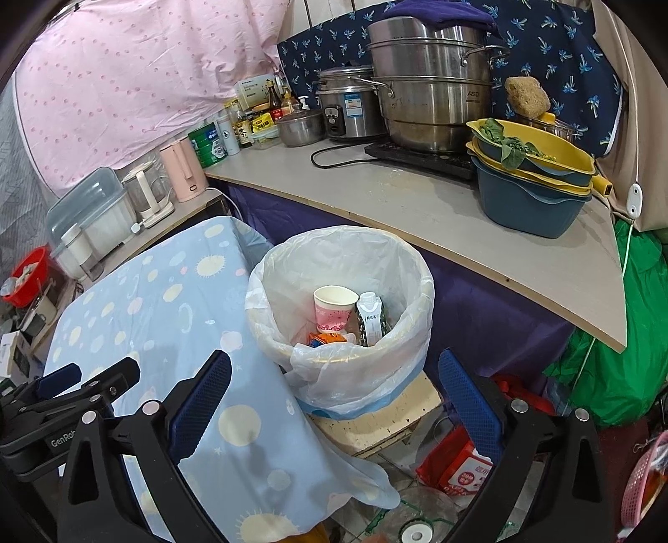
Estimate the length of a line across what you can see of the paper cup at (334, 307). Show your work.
Real span ≈ 7.1 cm
Opposite edges: (315, 309), (353, 307)
Span in pixels = √((353 − 315)² + (309 − 307)²) = 38 px
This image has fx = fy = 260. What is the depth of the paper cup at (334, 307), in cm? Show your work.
Distance from the camera = focal length × real span ÷ span in pixels = 260 × 7.1 ÷ 38 = 48.6 cm
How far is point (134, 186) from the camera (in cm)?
68.6
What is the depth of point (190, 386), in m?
0.08
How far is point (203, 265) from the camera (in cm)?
46.0
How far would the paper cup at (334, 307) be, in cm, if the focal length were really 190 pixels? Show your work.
Distance from the camera = focal length × real span ÷ span in pixels = 190 × 7.1 ÷ 38 = 35.5 cm
